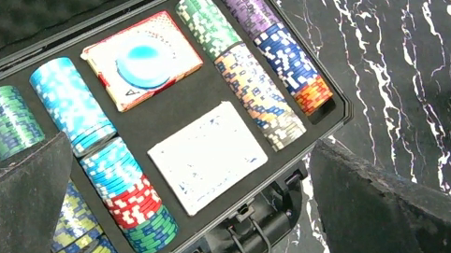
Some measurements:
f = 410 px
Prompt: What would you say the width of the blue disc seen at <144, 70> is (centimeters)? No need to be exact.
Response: About 5 centimeters.

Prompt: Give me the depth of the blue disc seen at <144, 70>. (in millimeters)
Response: About 362 millimeters.

